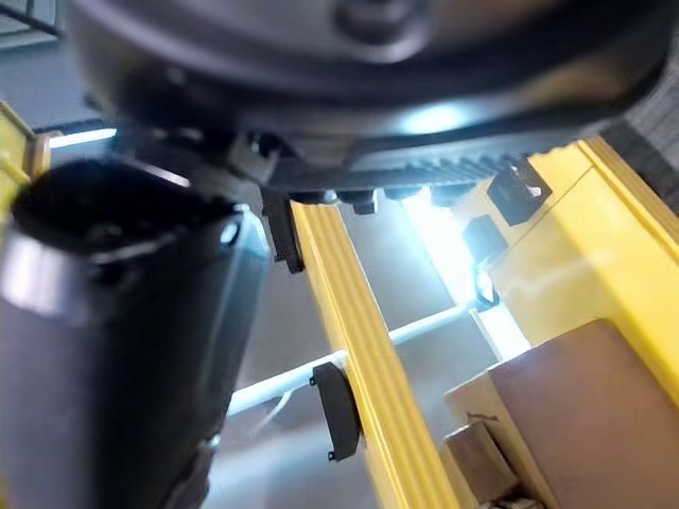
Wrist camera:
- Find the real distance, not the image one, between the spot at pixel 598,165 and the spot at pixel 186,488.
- about 70 cm
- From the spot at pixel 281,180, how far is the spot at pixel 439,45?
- about 4 cm
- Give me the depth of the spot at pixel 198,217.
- about 5 cm
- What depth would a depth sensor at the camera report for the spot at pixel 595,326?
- about 53 cm
